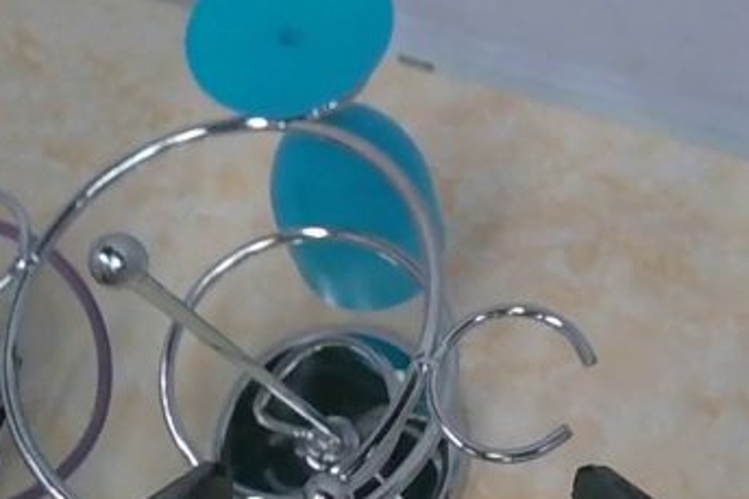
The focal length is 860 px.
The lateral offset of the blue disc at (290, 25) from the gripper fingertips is 4cm to the left.
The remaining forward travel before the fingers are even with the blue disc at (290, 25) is 20cm.
